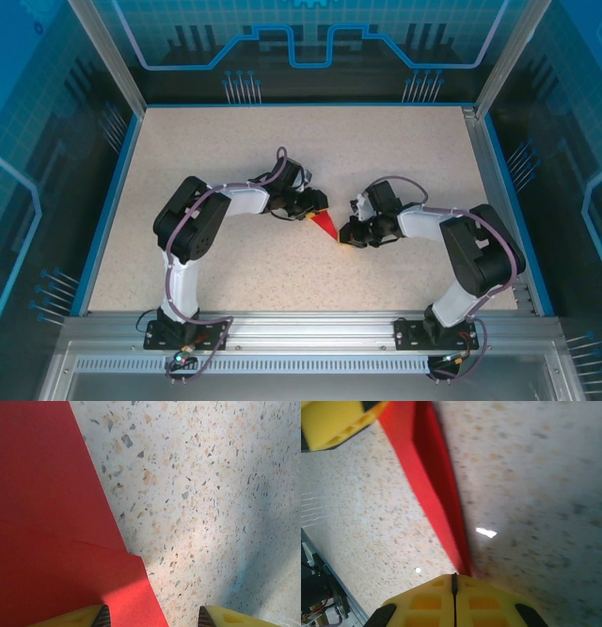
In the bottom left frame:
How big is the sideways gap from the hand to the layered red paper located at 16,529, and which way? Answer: left 1.4in
